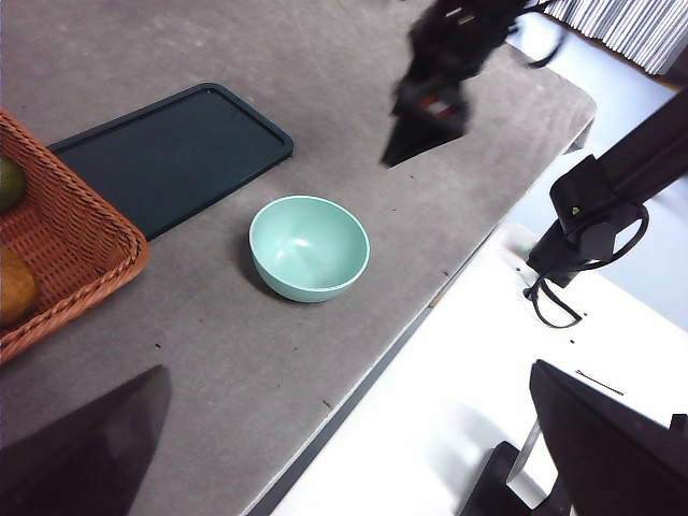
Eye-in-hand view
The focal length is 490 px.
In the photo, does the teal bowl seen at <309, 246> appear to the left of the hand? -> yes
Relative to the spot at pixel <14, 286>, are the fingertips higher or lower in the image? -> lower
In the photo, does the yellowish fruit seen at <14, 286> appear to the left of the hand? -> yes
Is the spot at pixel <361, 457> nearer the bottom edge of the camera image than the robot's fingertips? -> yes
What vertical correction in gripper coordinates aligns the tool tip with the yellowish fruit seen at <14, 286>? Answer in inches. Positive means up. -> -3.2
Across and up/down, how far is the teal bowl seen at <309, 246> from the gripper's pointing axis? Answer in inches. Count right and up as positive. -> -1.9, -4.1
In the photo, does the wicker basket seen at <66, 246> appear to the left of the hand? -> yes
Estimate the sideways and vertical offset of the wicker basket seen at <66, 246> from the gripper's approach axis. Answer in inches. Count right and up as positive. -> -10.7, -3.2
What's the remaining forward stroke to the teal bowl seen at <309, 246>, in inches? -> 15.9
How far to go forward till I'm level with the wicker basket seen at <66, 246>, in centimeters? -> 33.3
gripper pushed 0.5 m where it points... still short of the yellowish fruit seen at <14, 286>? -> no
